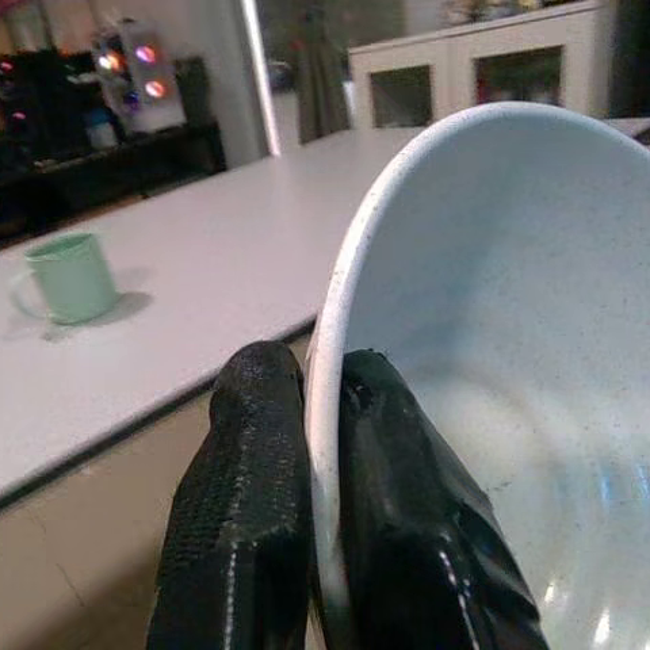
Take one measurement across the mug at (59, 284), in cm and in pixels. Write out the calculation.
Physical size ≈ 8.9 cm
Endpoints: (44, 244), (74, 322)
Size in pixels = √((74 - 44)² + (322 - 244)²) = 84 px
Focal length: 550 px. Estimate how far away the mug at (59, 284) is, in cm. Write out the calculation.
Distance = focal length × physical size / size in pixels = 550 × 8.9 / 84 = 58.3 cm
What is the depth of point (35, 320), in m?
0.595
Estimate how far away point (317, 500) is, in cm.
6.4
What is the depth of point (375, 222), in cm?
8.0
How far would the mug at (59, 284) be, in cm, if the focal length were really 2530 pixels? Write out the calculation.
Distance = focal length × physical size / size in pixels = 2530 × 8.9 / 84 = 268.1 cm
